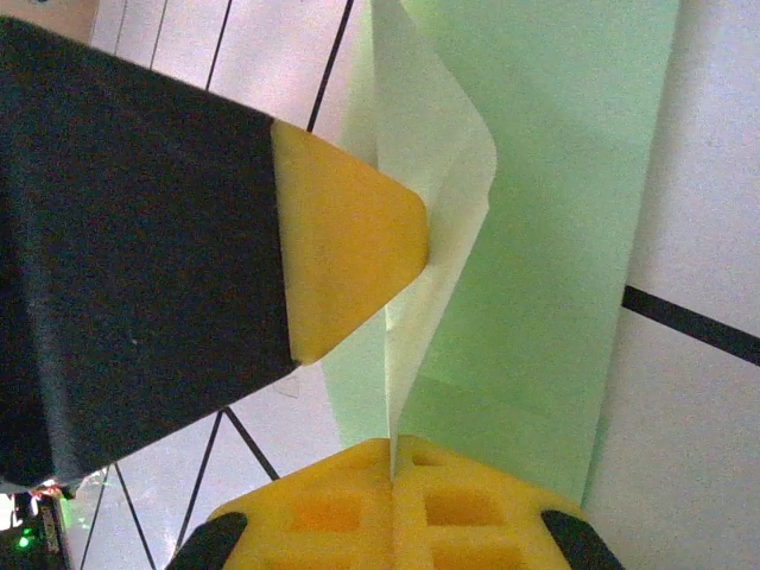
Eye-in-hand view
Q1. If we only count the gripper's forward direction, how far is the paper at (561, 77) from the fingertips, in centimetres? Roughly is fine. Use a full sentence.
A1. The gripper's remaining advance to be level with the paper at (561, 77) is 4 centimetres.

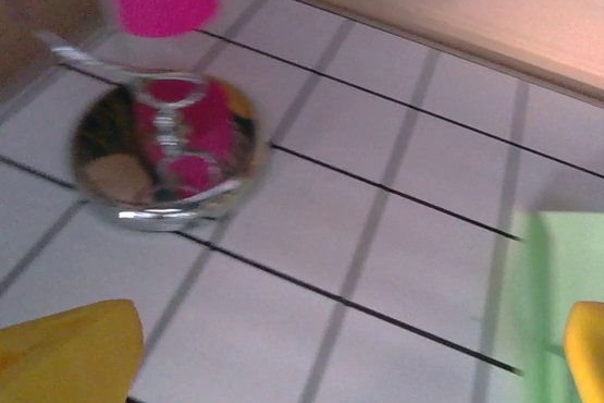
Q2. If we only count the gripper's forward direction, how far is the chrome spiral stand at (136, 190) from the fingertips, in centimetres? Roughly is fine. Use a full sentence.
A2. The gripper's remaining advance to be level with the chrome spiral stand at (136, 190) is 19 centimetres.

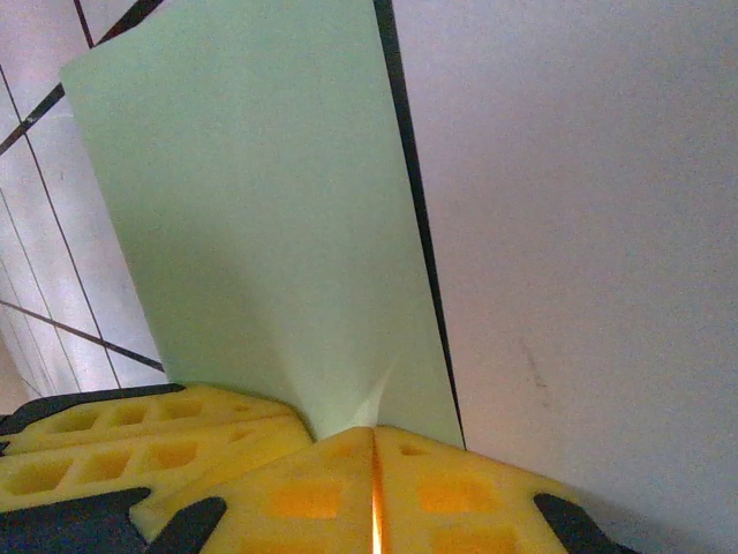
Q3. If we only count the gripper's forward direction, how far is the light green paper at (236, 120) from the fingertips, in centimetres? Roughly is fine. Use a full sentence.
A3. The gripper's remaining advance to be level with the light green paper at (236, 120) is 3 centimetres.

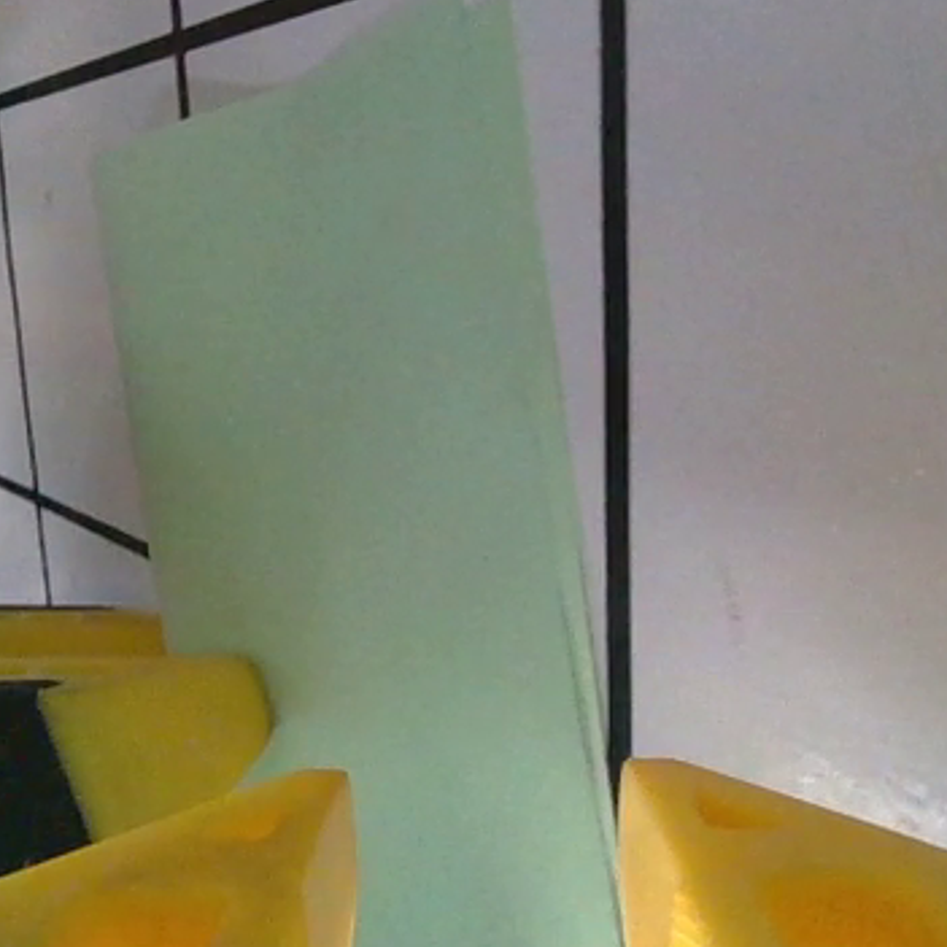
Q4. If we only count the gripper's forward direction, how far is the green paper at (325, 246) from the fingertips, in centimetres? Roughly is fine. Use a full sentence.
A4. The gripper's remaining advance to be level with the green paper at (325, 246) is 9 centimetres.

